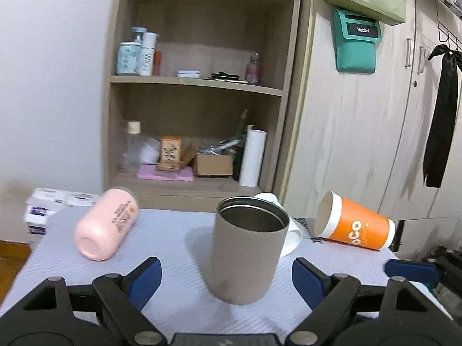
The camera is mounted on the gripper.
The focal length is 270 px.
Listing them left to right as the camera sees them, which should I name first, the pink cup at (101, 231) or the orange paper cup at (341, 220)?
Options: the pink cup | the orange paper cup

the pink cup

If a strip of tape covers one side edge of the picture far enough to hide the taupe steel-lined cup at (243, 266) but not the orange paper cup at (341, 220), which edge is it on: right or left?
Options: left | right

left

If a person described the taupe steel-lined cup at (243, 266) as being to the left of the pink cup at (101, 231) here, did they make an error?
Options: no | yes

yes

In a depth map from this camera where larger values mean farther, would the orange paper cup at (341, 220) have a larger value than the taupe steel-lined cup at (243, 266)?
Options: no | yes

yes

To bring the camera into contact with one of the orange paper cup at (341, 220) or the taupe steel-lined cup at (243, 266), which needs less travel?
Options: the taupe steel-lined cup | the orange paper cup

the taupe steel-lined cup

